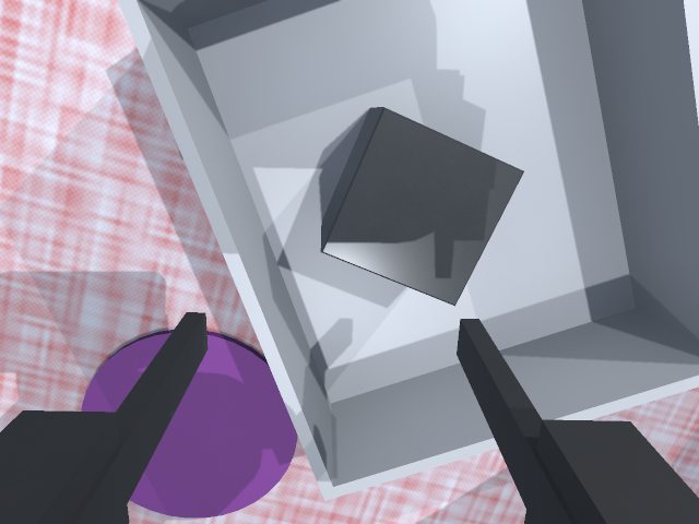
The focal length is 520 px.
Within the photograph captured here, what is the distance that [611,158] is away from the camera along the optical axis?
0.21 m

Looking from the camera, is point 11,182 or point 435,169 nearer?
point 435,169

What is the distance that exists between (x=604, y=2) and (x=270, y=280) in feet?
0.52

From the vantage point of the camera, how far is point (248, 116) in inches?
8.02

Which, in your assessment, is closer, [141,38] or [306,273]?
[141,38]

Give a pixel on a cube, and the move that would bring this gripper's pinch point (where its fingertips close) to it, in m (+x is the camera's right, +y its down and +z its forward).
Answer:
(415, 205), offset (0.026, -0.038, 0.022)

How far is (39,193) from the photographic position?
0.693 feet

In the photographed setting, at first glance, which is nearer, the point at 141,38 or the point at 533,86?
the point at 141,38

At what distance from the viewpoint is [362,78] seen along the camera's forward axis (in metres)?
0.20

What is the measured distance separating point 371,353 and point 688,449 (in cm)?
17.2

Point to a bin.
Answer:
(551,261)

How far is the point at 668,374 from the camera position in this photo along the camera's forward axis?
0.612 feet

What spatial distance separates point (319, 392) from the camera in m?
0.22

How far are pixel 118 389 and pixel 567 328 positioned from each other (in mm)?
206

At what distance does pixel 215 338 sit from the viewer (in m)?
0.23

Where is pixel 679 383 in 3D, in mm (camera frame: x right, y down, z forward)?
(117, 43, 182)

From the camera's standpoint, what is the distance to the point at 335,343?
233mm

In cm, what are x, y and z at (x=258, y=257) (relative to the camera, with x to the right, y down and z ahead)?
(-3.3, -0.2, 18.8)

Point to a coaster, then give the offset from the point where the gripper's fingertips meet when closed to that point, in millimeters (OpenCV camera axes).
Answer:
(209,430), offset (-61, 59, 97)

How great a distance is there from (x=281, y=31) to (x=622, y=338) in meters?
0.18
